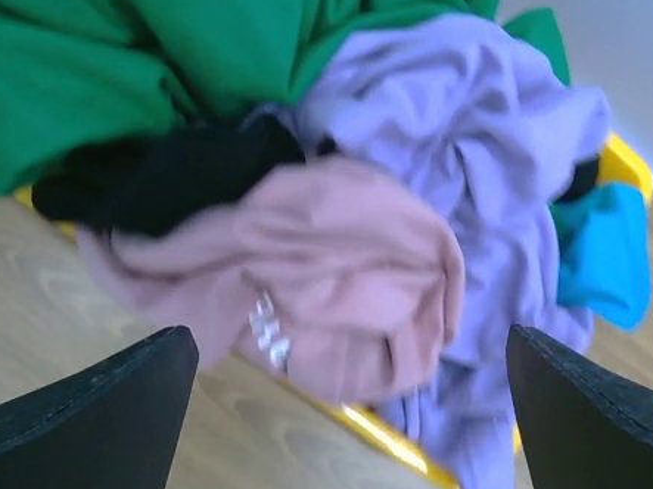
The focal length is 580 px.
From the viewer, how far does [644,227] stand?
1.118 feet

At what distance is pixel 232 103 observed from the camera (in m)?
0.246

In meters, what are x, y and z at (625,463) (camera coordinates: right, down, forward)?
(0.043, 0.031, 0.077)

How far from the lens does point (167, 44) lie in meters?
0.234

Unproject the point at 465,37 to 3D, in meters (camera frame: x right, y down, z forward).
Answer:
(0.060, -0.089, 0.249)

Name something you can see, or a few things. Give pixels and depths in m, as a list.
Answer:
- green shirt [118,16]: 0.235 m

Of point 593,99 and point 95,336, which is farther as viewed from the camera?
point 95,336

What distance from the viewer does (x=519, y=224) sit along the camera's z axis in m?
0.293

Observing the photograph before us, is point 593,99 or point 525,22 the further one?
point 525,22

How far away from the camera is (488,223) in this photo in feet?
0.926

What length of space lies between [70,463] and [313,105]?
0.601 feet

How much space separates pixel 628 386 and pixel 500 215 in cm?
19.3

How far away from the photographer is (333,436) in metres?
0.352

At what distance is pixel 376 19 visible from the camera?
253 millimetres

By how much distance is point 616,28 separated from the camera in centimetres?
37.3

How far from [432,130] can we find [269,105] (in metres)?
0.072

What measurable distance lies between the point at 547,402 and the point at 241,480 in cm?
26.5
